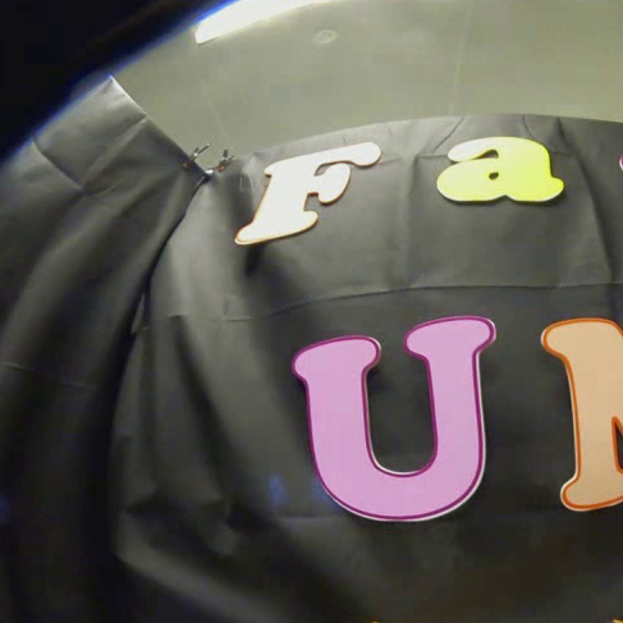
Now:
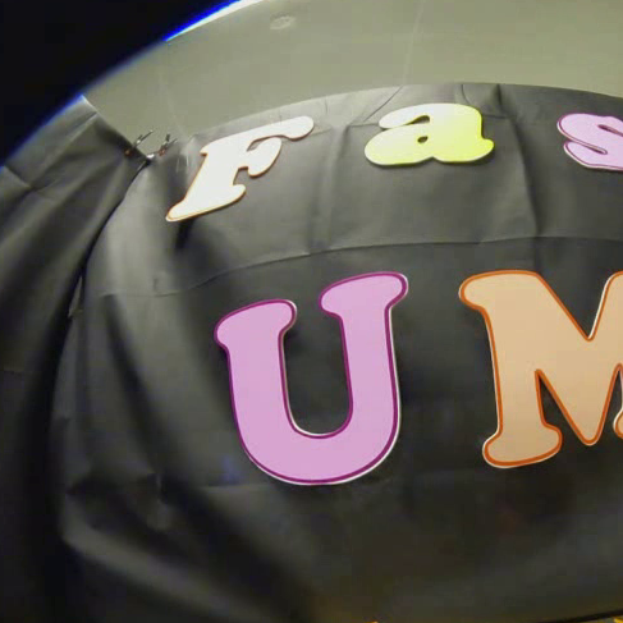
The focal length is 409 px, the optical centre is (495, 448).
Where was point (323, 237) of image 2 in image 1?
[402, 273]
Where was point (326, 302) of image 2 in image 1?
[412, 343]
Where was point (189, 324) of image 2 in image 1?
[264, 352]
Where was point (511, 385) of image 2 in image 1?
[589, 432]
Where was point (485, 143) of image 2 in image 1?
[555, 183]
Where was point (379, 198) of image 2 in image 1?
[456, 236]
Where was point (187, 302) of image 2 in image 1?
[261, 329]
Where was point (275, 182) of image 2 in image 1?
[348, 211]
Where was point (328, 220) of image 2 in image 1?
[406, 256]
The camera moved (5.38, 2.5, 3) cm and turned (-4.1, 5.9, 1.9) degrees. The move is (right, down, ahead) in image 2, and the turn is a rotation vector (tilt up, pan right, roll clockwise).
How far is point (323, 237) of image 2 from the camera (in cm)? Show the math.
Match in image 1: (402, 273)
Lens distortion: too large to triangulate
Depth by eye ≈ 56.1 cm
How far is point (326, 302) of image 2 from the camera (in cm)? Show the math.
Match in image 1: (412, 343)
Lens distortion: too large to triangulate
Depth by eye ≈ 54.7 cm
